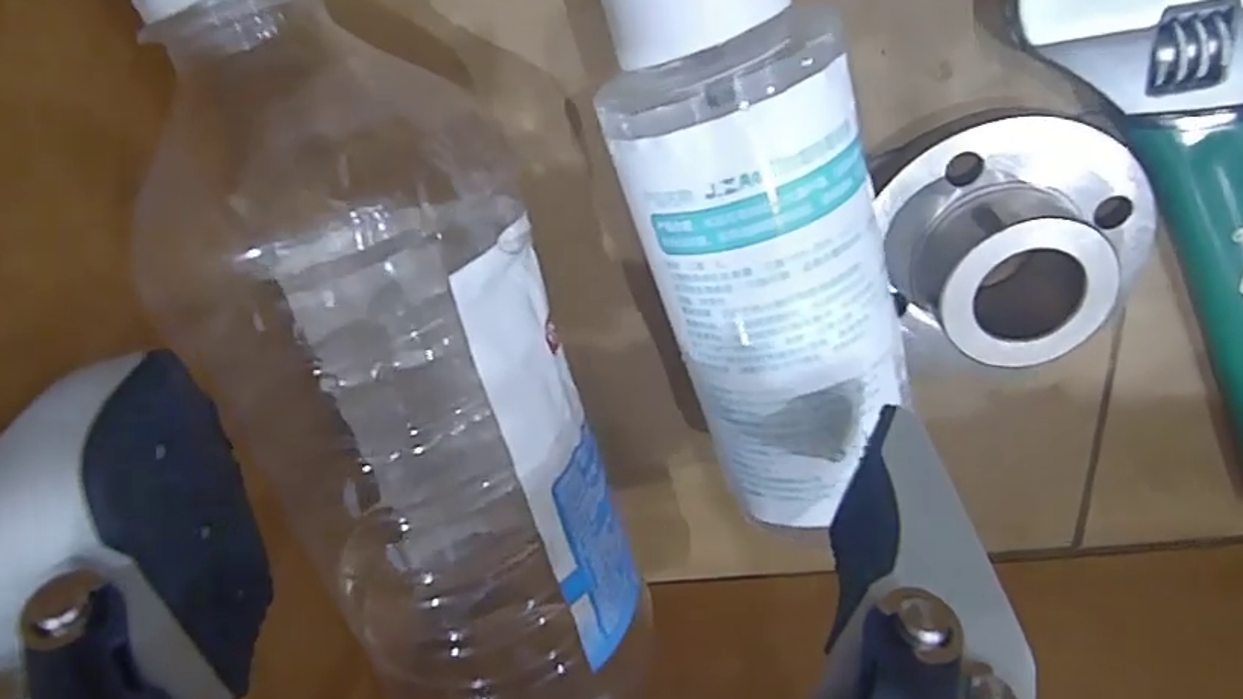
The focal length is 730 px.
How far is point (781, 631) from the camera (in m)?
0.190
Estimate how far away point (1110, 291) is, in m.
0.141
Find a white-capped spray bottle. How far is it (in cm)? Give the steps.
Position in the image: (696, 37)
Opposite edges: (602, 129), (849, 81)
Size in the image = sqrt((849 - 602)^2 + (129 - 81)^2) = 252 px
Real size: about 4.0 cm
Distance = focal length * real size / size in the image = 730 * 4.0 / 252 = 11.6 cm
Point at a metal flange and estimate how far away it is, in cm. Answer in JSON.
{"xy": [1019, 225], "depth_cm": 13.3}
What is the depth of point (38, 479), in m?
0.085
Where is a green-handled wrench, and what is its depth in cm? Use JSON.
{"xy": [1167, 37], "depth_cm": 12.0}
